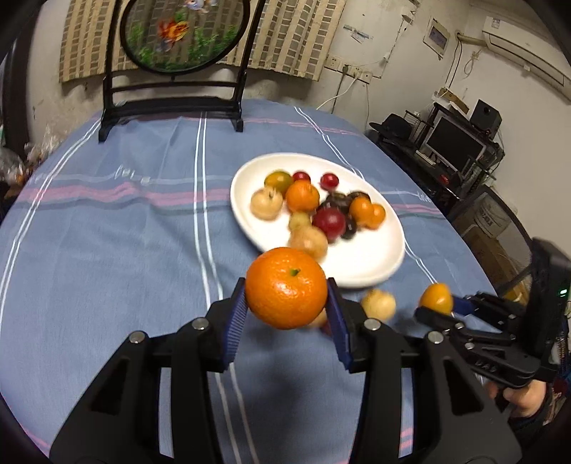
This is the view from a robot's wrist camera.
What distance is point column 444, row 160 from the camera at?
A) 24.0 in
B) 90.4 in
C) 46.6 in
C
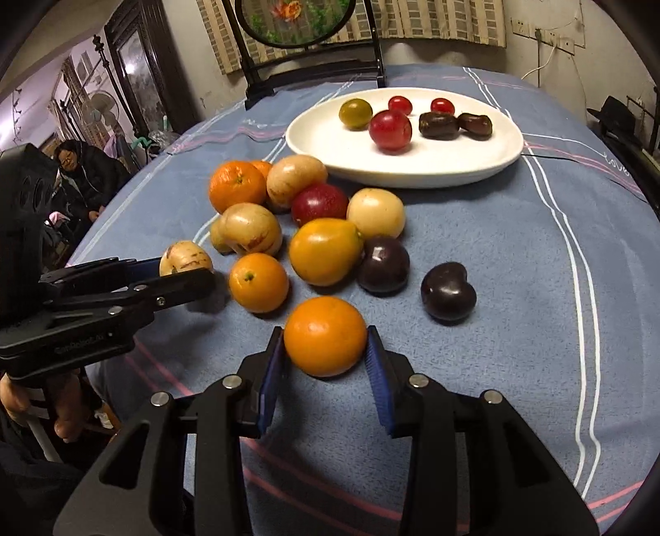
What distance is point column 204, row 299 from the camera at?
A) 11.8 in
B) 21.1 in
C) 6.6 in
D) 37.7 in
C
